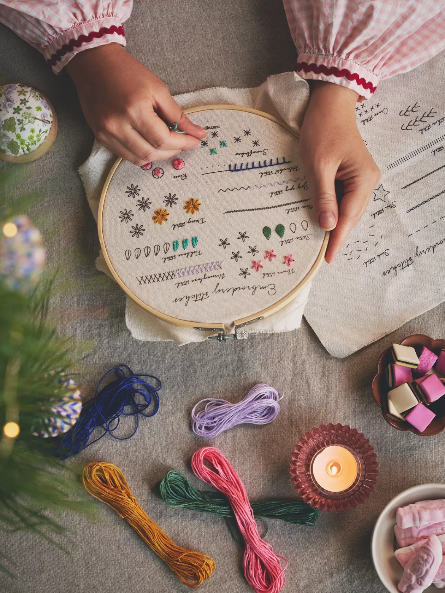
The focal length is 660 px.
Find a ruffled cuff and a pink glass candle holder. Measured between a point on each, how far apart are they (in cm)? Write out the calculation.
Ruffled cuff: at (83, 40), depth ≈ 53.6 cm
Pink glass candle holder: at (334, 468), depth ≈ 56.1 cm
Gap in the image plane ≈ 41.4 cm
Depth gap = 56.1 − 53.6 = 2.5 cm
Distance = √(gap in the image plane² + depth gap²) = √(41.4² + 2.5²) = 41.5 cm
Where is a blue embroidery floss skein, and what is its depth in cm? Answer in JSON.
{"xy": [111, 409], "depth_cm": 58.4}
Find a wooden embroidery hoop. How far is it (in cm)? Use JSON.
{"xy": [200, 323], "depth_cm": 52.8}
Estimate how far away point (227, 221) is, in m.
0.538
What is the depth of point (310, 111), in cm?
54.5
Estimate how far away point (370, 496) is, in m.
0.579
